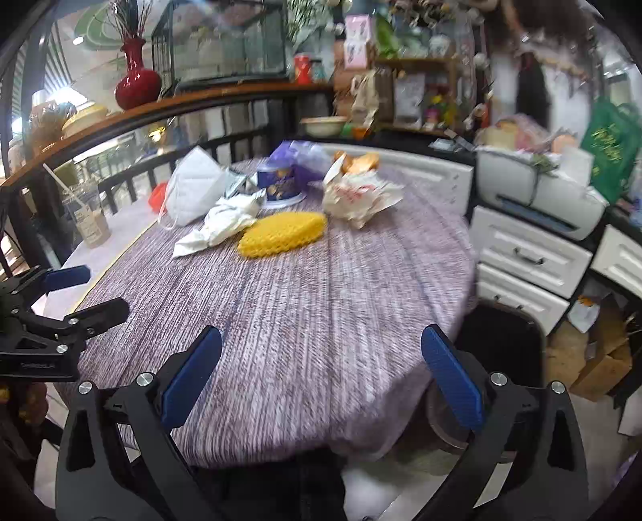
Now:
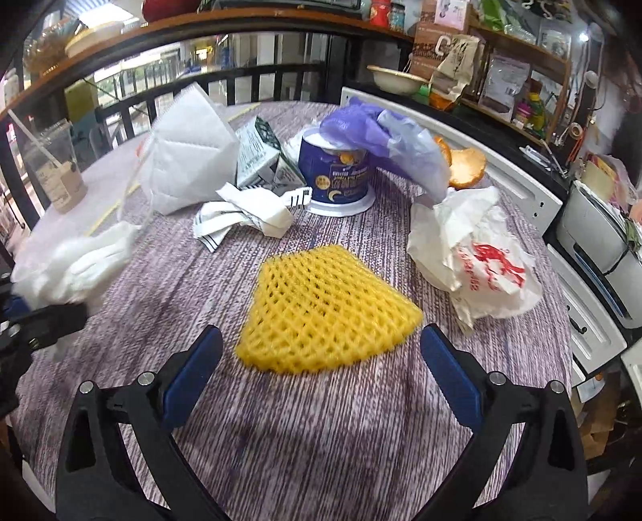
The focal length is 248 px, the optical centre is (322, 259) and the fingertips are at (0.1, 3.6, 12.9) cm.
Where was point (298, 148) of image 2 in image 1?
[256, 177]
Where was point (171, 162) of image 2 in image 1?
[187, 191]
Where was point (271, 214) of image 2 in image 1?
[247, 203]
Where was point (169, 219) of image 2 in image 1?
[185, 229]
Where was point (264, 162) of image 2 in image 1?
[239, 183]
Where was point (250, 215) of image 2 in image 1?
[235, 208]
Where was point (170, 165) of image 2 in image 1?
[186, 193]
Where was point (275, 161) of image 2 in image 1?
[245, 181]
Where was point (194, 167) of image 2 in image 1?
[201, 192]
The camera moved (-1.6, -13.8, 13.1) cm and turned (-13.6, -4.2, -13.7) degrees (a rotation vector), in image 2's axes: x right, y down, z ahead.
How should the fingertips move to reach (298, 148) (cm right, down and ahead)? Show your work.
Same point in image 1: (256, 177)
Lens distortion: small
Without the rotation = (256, 177) rotated by (13.6, 4.2, 13.7) degrees = (299, 94)
Disparity in y = 94 - 148 = -54 px
Pixels from centre = 94 - 259 = -165 px
Depth = (focal length * move down - pixels from centre * move ahead) / disparity = (248 * (-13.8) - (-165) * 13.1) / (-54) = (-3422.4 - (-2161.5)) / (-54) = -1260.9 / (-54) = 23.4 cm
Right of the camera ~ -2.5 cm
Down from the camera ~ -11.3 cm
From the fingertips = (right, down, depth) - fingertips = (-2.5, -11.3, 23.4) - (0.1, 3.6, 12.9) = (-2.6, -14.9, 10.5) cm
Would closing now pinch that exact spot? no
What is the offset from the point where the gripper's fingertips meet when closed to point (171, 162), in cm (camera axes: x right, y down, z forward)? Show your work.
Same point in image 1: (187, 191)
Lens distortion: too large to triangulate
Depth by eye ~ 16.8 cm
Right of the camera ~ -12.7 cm
Down from the camera ~ -8.1 cm
From the fingertips = (right, down, depth) - fingertips = (-12.7, -8.1, 16.8) - (0.1, 3.6, 12.9) = (-12.8, -11.7, 3.9) cm
Would closing now pinch that exact spot? no
